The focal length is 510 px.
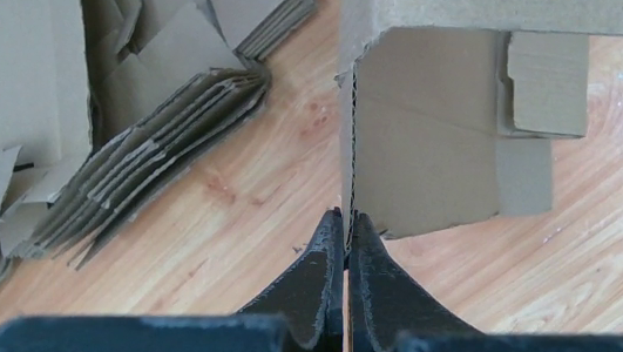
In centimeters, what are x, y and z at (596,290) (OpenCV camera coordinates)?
(17.0, 6.9, 29.1)

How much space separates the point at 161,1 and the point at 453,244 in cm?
25.9

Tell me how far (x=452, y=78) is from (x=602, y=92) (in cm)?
12.5

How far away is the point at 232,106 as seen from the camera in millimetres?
308

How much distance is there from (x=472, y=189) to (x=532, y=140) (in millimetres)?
55

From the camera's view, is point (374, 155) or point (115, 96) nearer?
point (374, 155)

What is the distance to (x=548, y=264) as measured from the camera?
0.30 m

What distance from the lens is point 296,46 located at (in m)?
0.35

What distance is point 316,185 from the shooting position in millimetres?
348

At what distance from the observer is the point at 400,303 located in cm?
8.1

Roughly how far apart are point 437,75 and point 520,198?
0.346 ft

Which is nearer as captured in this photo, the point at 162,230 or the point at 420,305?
the point at 420,305

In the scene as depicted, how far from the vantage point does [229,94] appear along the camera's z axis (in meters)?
0.29

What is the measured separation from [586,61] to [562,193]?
80 mm

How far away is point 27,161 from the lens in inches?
14.44

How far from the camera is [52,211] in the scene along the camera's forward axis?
326mm

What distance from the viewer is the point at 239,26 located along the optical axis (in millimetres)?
318

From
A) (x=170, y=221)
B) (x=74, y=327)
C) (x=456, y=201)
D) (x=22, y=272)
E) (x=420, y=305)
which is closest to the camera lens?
(x=74, y=327)

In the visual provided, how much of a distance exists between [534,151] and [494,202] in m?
0.04

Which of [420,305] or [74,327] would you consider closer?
[74,327]

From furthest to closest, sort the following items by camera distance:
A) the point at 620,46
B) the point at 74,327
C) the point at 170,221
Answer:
the point at 170,221 > the point at 620,46 > the point at 74,327

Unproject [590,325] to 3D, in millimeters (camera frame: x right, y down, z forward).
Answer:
(168, 90, 293)

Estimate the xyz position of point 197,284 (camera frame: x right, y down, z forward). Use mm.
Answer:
(-83, 80, 384)
